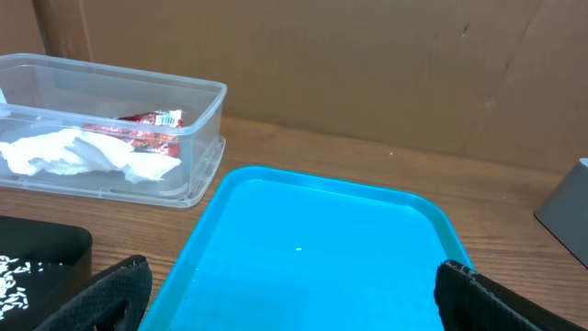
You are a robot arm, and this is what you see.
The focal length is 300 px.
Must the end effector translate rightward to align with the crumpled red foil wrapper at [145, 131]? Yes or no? No.
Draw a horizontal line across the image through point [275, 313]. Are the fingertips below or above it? Above.
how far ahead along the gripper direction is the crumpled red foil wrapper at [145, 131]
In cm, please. ~22.0 centimeters.
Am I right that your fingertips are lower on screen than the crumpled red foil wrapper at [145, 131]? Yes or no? Yes.
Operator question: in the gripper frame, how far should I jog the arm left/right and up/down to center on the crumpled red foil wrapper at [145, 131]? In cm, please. Left by 15.4 centimeters and down by 3.0 centimeters.
